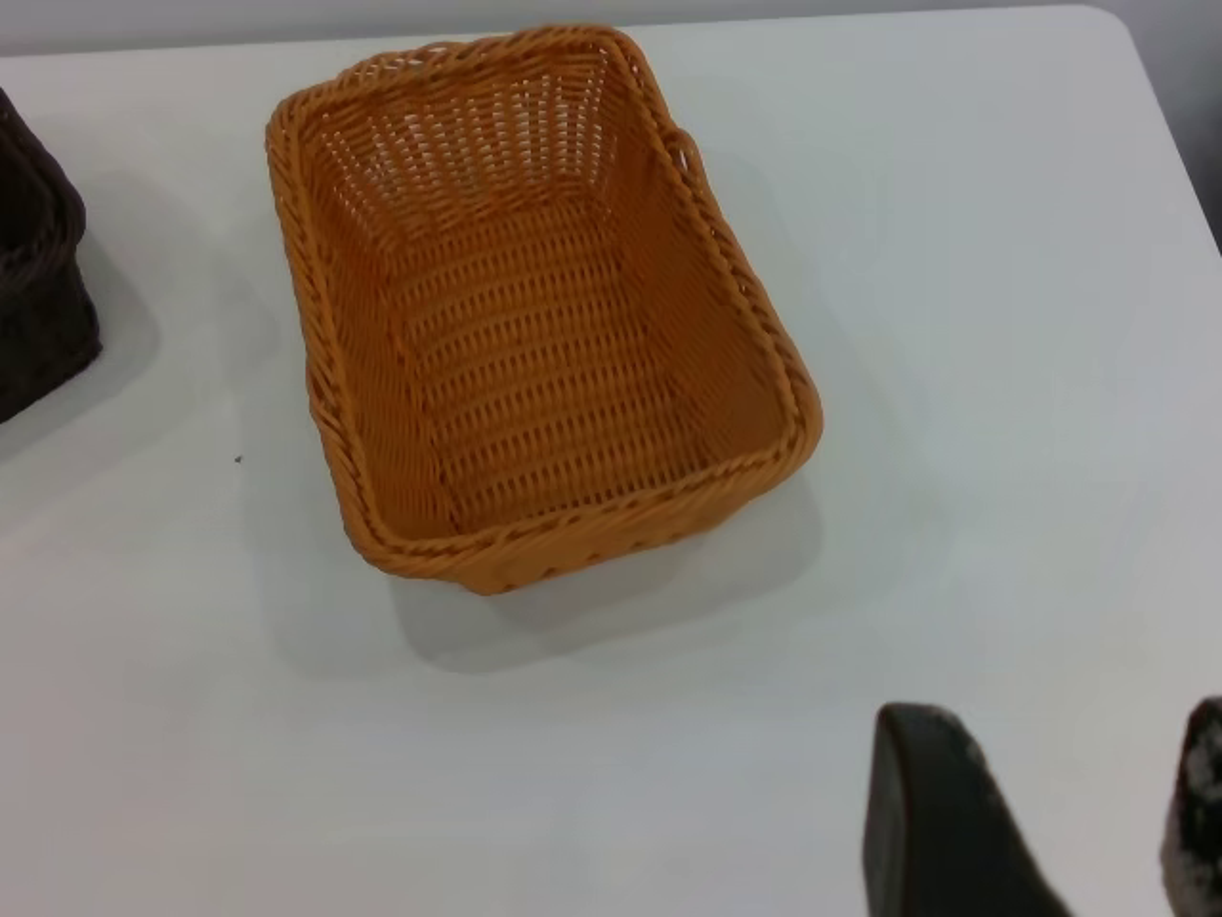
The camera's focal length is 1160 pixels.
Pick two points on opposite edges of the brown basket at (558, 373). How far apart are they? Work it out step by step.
Real span ≈ 19.3 cm
Opposite edges: (307, 363), (732, 236)
Span in pixels = √((732 - 307)² + (363 - 236)²) = 444 px
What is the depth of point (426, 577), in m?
0.44
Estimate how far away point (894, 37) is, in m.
0.72
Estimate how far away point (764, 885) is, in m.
0.45
